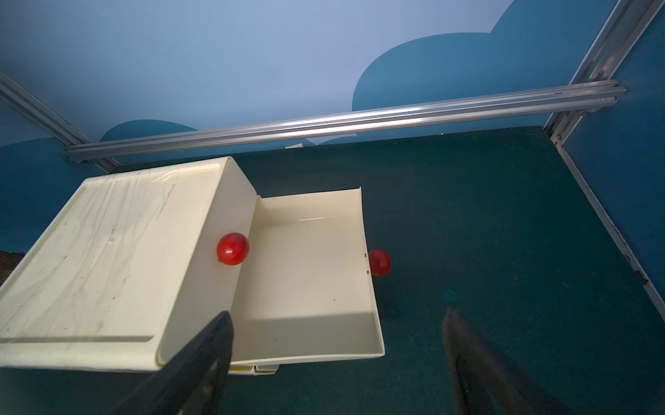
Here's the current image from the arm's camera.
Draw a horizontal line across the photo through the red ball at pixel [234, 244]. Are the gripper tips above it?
no
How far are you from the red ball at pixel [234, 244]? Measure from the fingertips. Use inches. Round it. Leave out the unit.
7
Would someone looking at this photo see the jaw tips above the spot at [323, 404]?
yes
